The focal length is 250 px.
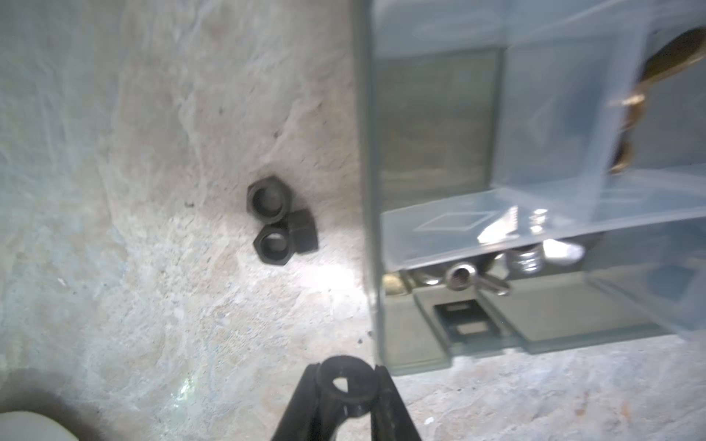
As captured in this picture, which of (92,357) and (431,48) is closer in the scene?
(431,48)

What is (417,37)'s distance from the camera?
113 millimetres

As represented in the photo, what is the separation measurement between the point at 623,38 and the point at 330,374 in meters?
0.20

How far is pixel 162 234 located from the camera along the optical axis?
0.445 feet

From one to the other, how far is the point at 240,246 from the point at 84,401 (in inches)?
6.35

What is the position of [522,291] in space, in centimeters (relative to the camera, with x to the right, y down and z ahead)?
(11.2, 3.3, 15.2)

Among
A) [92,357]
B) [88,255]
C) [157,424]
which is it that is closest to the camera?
[88,255]

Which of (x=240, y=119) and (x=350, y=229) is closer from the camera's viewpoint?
(x=240, y=119)

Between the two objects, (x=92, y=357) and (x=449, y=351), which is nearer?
(x=449, y=351)

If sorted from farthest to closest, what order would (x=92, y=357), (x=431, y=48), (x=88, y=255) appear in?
(x=92, y=357)
(x=88, y=255)
(x=431, y=48)

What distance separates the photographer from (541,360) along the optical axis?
0.19 meters

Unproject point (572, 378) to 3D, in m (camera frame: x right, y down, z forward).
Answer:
(0.191, 0.110, 0.203)

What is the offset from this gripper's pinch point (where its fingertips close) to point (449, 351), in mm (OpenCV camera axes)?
(54, 3, 27)

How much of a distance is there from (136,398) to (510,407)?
293 mm

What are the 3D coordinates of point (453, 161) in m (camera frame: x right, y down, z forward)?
(0.061, -0.037, 0.134)

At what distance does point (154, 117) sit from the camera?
11.6cm

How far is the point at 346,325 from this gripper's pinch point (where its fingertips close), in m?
0.07

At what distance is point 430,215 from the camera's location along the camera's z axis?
0.14 meters

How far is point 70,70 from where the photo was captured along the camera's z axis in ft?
0.35

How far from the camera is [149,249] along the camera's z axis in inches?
5.43

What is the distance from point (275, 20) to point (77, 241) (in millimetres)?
147

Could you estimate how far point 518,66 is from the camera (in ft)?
0.40

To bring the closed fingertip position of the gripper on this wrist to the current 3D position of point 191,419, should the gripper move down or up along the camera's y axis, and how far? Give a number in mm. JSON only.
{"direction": "down", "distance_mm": 79}

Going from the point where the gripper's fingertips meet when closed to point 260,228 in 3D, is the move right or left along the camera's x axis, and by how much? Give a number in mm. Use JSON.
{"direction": "left", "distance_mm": 45}

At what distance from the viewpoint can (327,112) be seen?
121 millimetres

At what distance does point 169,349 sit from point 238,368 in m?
0.05

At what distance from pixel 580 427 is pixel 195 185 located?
366 mm
